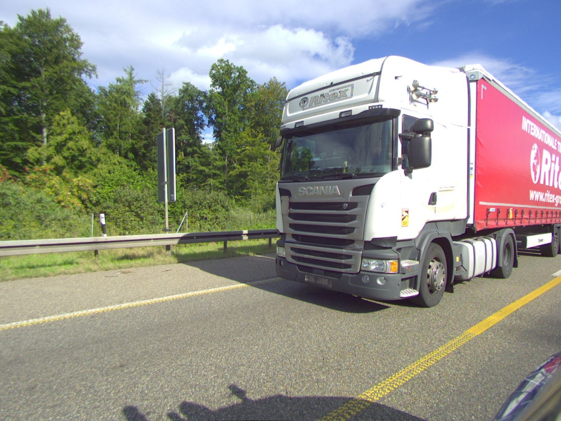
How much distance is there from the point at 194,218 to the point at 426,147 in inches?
524

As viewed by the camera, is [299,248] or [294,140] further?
[294,140]

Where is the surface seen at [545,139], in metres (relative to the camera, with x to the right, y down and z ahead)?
(7.28, -1.88, 10.12)

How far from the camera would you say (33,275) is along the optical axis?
6989 millimetres

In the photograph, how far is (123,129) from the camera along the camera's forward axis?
58.1 m

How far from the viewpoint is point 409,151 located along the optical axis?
5.02 m

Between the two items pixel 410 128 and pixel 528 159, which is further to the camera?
pixel 528 159

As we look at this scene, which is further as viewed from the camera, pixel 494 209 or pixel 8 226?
pixel 8 226

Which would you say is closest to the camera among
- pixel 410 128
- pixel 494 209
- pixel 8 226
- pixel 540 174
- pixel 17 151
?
pixel 410 128

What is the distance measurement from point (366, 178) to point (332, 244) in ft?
3.69

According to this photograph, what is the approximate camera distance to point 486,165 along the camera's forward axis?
679 cm

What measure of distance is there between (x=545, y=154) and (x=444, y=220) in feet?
21.3

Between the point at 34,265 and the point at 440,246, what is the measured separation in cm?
901

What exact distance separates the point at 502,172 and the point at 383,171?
4.07 meters

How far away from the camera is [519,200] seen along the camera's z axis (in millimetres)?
8411

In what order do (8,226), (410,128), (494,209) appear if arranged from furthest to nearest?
(8,226) → (494,209) → (410,128)

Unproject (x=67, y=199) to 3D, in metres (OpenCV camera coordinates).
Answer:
(-10.35, -0.53, 16.23)

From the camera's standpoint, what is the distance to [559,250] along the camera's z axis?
1194 cm

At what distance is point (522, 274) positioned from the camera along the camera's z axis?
846 cm

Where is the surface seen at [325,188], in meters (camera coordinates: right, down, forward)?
(0.69, -0.32, 5.44)

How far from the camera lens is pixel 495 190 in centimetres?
715

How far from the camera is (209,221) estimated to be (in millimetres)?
19049

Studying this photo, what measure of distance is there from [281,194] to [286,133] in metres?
1.04
